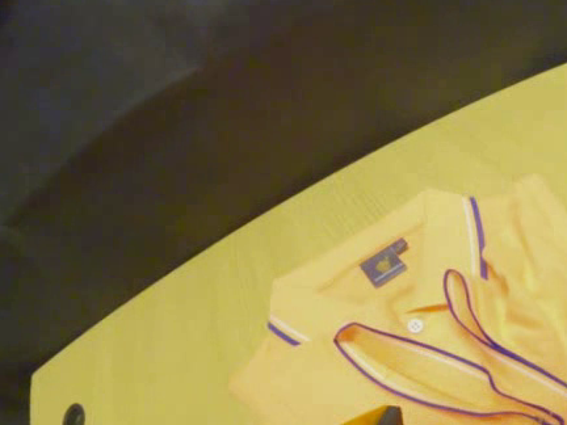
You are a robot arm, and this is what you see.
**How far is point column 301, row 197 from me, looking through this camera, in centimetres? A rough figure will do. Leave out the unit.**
47

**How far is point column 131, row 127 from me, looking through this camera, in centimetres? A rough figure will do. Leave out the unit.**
43

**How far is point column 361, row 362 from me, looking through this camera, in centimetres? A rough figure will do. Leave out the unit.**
24

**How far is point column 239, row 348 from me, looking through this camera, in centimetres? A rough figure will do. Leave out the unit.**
33

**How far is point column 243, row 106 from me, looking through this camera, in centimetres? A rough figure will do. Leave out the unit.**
44

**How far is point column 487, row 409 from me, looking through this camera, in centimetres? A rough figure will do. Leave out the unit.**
17

